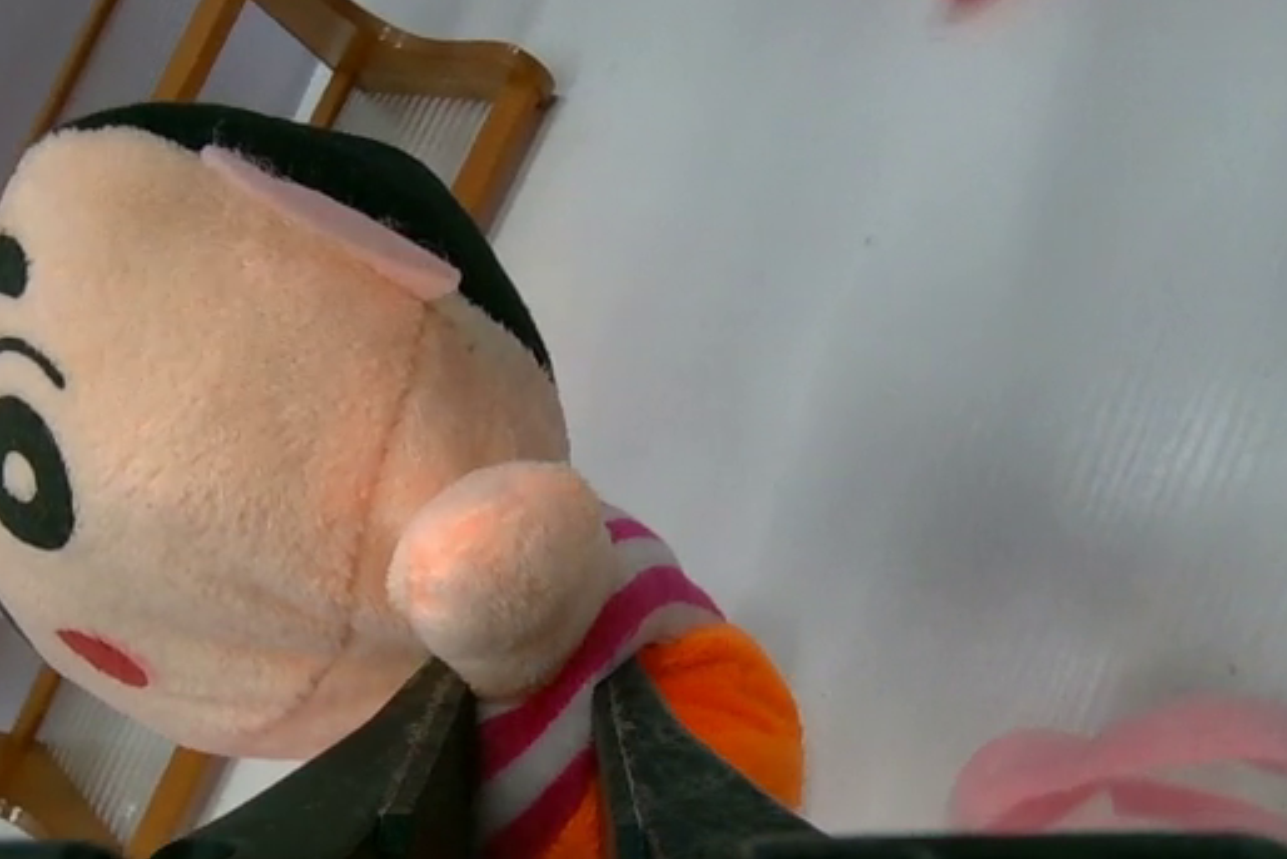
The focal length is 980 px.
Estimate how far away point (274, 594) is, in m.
0.124
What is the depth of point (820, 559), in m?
0.361
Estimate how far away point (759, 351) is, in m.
0.402
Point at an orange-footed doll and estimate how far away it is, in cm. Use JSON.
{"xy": [256, 449], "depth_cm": 11.9}
